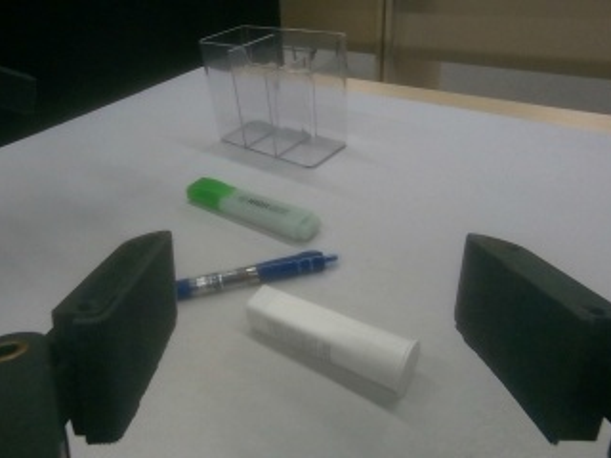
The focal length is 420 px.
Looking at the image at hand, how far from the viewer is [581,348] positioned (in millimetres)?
66

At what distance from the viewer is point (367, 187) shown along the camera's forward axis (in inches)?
13.58

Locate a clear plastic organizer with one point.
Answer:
[281,92]

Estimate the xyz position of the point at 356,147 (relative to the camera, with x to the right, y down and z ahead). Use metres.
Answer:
(0.048, -0.078, 0.401)

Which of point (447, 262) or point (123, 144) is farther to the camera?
point (123, 144)

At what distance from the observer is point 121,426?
6.7 cm

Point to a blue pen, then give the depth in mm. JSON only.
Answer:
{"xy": [256, 275], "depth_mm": 262}

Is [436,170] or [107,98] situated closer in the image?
[436,170]

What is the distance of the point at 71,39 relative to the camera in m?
0.58

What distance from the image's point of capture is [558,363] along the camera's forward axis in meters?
0.07

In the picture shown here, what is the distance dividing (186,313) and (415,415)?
0.451 ft

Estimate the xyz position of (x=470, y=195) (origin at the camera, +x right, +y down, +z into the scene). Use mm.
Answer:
(126, -26, 326)

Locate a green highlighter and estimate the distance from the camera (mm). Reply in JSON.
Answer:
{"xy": [254, 207], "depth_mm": 308}

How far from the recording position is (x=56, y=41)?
0.56m

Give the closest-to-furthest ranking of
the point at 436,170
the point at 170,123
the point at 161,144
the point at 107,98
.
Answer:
the point at 436,170 < the point at 161,144 < the point at 170,123 < the point at 107,98

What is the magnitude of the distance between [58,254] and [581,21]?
163.6cm

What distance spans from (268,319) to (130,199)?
20.6cm

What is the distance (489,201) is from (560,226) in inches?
1.90

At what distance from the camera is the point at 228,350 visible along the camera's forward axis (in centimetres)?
22.3

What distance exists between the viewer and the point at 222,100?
405 millimetres

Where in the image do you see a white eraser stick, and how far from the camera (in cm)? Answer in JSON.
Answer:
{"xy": [331, 338], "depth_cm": 20.1}
